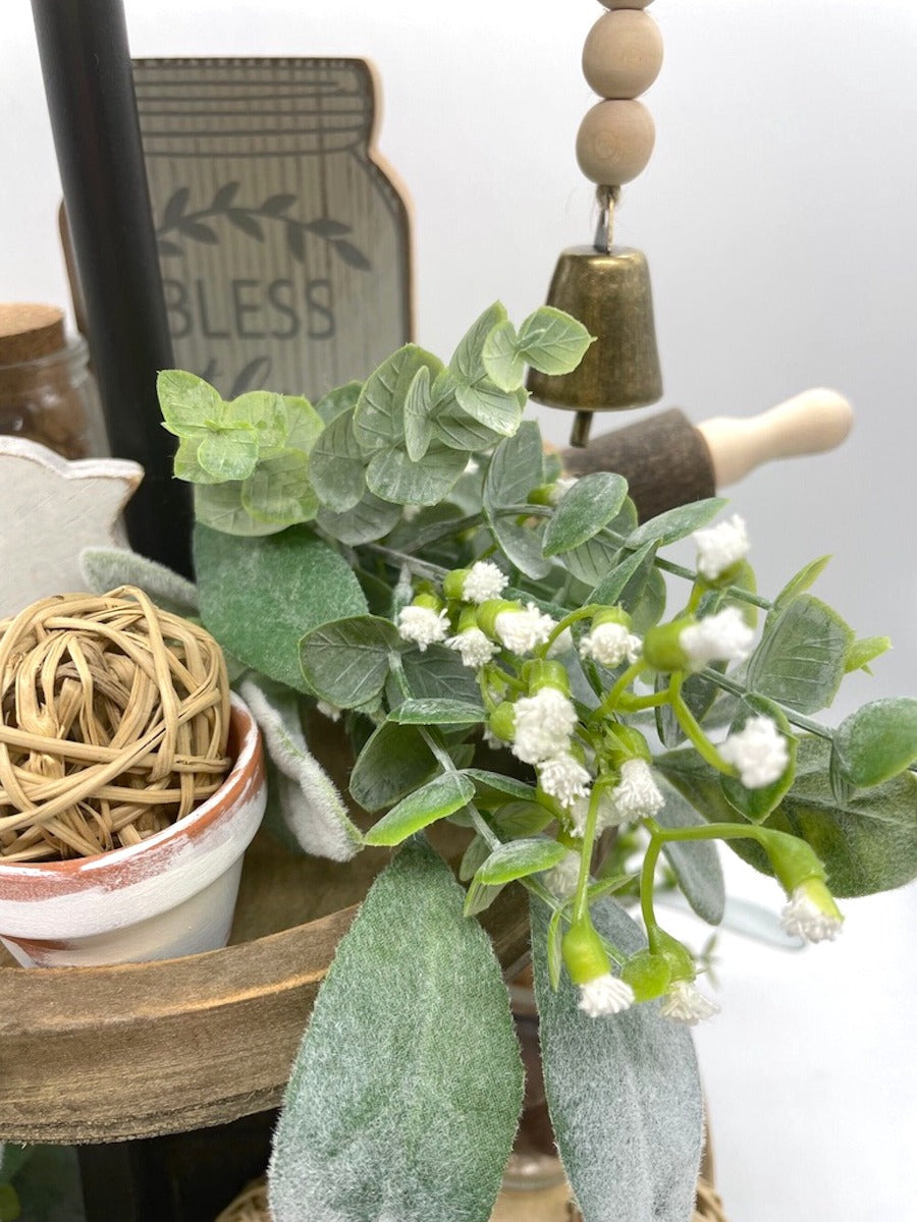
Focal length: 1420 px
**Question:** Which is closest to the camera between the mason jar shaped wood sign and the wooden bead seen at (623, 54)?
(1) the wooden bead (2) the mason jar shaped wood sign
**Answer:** (1) the wooden bead

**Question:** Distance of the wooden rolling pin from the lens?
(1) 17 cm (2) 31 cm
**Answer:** (2) 31 cm

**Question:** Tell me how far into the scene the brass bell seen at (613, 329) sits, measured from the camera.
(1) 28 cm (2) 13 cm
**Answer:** (1) 28 cm

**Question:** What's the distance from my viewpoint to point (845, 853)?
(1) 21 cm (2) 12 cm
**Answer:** (1) 21 cm

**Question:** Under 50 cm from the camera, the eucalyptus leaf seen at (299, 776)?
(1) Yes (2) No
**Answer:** (1) Yes

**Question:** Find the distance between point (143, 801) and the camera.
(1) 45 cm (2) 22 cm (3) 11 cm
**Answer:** (2) 22 cm

